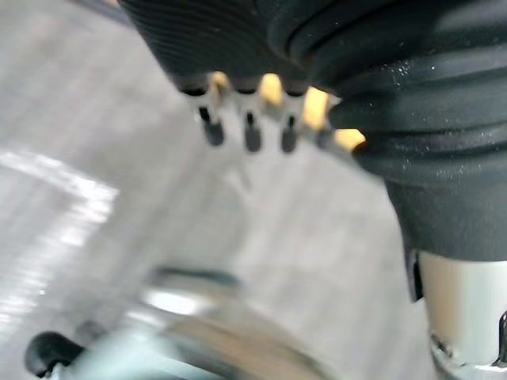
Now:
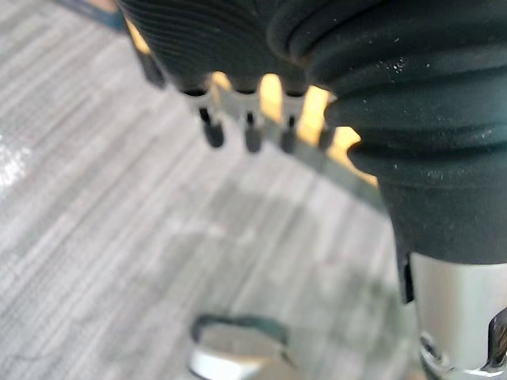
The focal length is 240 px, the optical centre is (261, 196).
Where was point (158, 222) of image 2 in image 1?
[228, 243]
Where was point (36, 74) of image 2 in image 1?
[86, 102]
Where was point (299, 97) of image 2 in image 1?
on the gripper
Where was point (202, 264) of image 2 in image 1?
[270, 276]
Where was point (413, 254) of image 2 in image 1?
on the gripper
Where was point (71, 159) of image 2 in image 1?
[142, 191]
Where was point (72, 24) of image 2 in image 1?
[107, 37]
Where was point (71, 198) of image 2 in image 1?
[151, 228]
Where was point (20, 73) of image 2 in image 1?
[69, 101]
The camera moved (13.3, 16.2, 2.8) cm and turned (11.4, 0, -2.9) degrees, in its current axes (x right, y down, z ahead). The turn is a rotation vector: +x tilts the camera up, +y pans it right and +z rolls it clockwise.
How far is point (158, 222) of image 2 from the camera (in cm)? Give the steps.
In image 1: (228, 243)
Lens distortion: small
Without the rotation = (228, 243) rotated by (-11.4, 0, 2.9) degrees = (222, 293)
Shift in y = 293 − 222 = 71 px
Pixels from centre = 293 − 196 = 97 px
Depth = (focal length × move down − pixels from centre × move ahead) ÷ shift = (240 × 16.2 − 97 × 2.8) ÷ 71 = (3888 − 271.6) ÷ 71 = 3616.4 ÷ 71 = 50.9 cm
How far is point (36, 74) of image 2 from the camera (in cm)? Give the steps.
In image 1: (86, 102)
Lens distortion: small
Without the rotation = (86, 102) rotated by (-11.4, 0, 2.9) degrees = (100, 146)
Shift in y = 146 − 74 = 72 px
Pixels from centre = 146 − 196 = -50 px
Depth = (focal length × move down − pixels from centre × move ahead) ÷ shift = (240 × 16.2 − (-50) × 2.8) ÷ 72 = (3888 − (-140)) ÷ 72 = 4028 ÷ 72 = 55.9 cm
